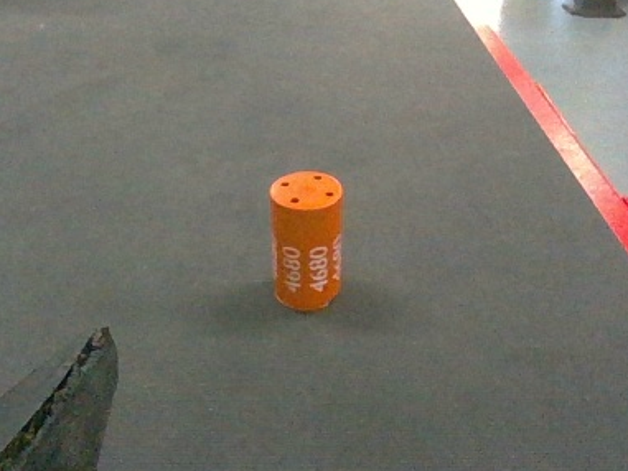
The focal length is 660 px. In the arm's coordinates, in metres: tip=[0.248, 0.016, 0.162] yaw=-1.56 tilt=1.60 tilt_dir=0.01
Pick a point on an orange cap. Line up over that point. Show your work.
Orange cap: at (307, 241)
Going straight down, the gripper lands: below the picture
Gap right in the picture ≈ -0.019 m
Gap up in the picture ≈ 0.260 m
Picture right, in the arm's axes = (cos(yaw), sin(yaw)) = (cos(-1.56), sin(-1.56)) = (0.011, -1.000)
Picture up, in the arm's axes = (-sin(yaw), cos(yaw)) = (1.000, 0.011)
Move = gap right × picture right + gap up × picture up = -0.019 × (0.011, -1.000) + 0.260 × (1.000, 0.011) = (0.260, 0.022) m
Target = tip + move = (0.248, 0.016) + (0.260, 0.022) = (0.508, 0.038) m
Distance to move = √(0.260² + 0.022²) = 0.261 m
Lined up already (within 0.02 m)? 0.261 ≥ 0.02, so no
